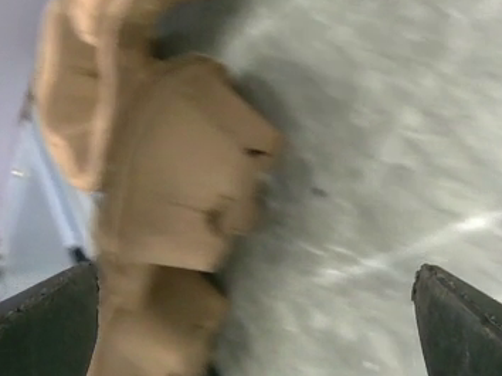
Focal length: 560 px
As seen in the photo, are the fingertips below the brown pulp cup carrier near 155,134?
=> yes
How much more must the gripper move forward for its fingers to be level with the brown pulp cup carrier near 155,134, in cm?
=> 9.7
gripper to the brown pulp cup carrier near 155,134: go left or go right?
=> left
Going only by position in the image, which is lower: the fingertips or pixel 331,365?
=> pixel 331,365
